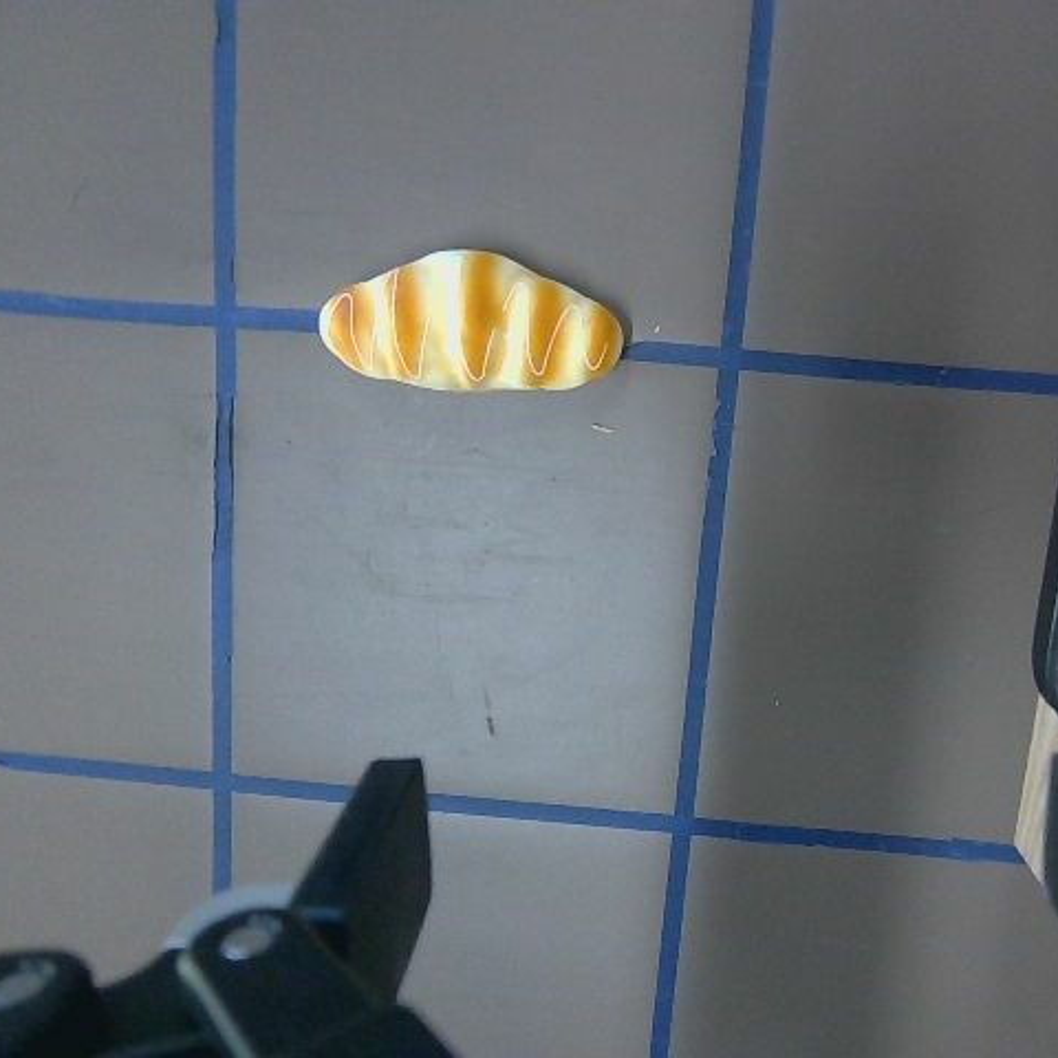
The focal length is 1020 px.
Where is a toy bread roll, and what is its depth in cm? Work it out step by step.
Pixel: (472, 325)
Edge pixels: (318, 320), (620, 320)
Apparent size = 620 - 318 = 302 px
Real size ≈ 14.0 cm
Depth = focal length · real size / apparent size = 1020 · 14.0 / 302 = 47.3 cm
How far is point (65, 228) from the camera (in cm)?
48.4
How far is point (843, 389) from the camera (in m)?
0.474
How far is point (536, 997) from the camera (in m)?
0.523
